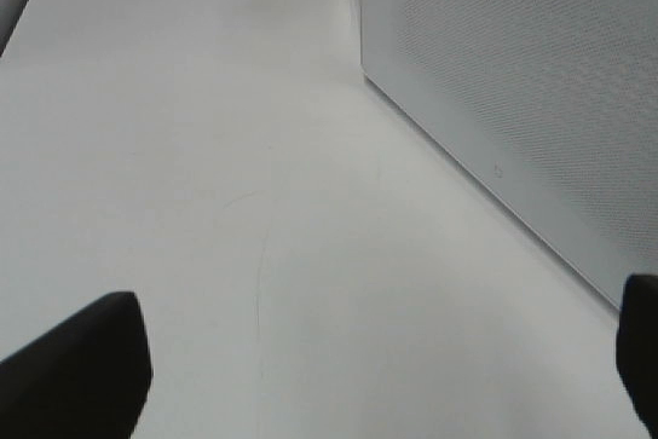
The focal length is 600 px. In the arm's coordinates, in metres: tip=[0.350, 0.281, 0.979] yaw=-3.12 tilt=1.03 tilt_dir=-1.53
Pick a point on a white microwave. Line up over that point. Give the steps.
White microwave: pixel (589, 67)
Where the gripper would land: below the image
Gap right in the image ≈ 0.107 m
Gap up in the image ≈ 0.199 m
Image right, in the arm's axes = (cos(yaw), sin(yaw)) = (cos(-3.12), sin(-3.12)) = (-1.000, -0.022)
Image up, in the arm's axes = (-sin(yaw), cos(yaw)) = (0.022, -1.000)
Move = gap right · image right + gap up · image up = 0.107 · (-1.000, -0.022) + 0.199 · (0.022, -1.000) = (-0.103, -0.201) m
Goal = tip + move = (0.350, 0.281) + (-0.103, -0.201) = (0.247, 0.080) m
Length of the move = √((-0.103)² + (-0.201)²) = 0.226 m
Already lined up (within 0.02 m)? 0.226 ≥ 0.02, so no
